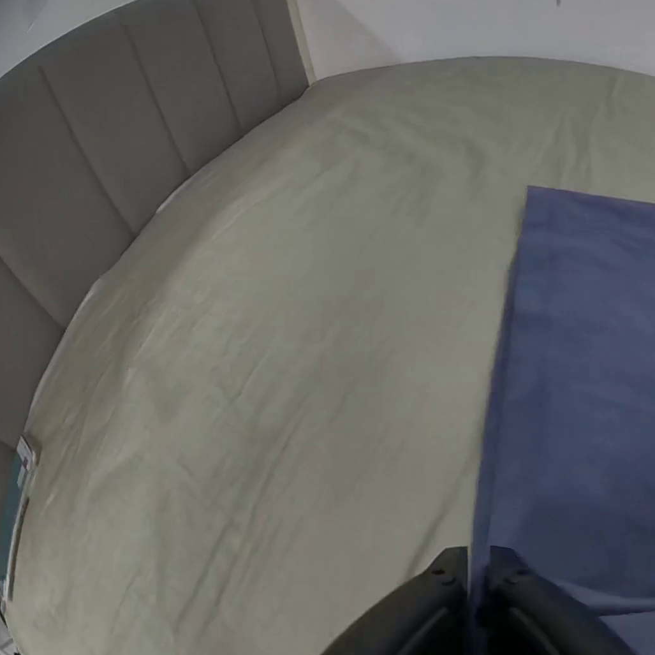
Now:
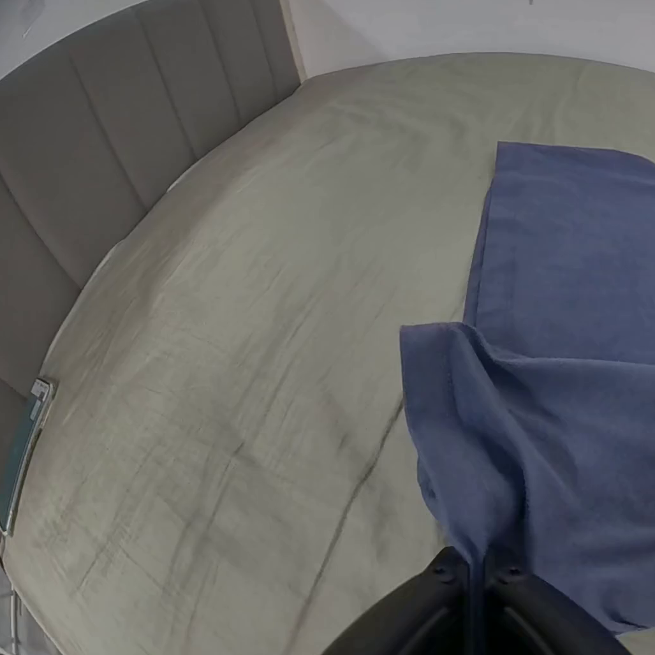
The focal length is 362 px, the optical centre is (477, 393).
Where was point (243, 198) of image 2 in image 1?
[224, 242]
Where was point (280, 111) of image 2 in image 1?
[281, 120]
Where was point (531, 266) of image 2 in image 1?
[566, 391]
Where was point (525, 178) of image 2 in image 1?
[559, 243]
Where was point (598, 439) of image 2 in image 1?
hidden
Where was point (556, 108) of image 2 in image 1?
[591, 132]
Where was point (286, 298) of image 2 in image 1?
[261, 411]
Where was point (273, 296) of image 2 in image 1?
[247, 404]
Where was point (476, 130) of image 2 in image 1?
[498, 161]
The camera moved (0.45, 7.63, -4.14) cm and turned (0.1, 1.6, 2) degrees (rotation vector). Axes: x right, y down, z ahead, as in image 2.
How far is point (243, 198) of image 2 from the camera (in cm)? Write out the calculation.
Same point in image 1: (224, 242)
Lens distortion: too large to triangulate
Estimated depth ≈ 29.2 cm
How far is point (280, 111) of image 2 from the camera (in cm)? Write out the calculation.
Same point in image 1: (281, 120)
Lens distortion: too large to triangulate
Estimated depth ≈ 48.3 cm
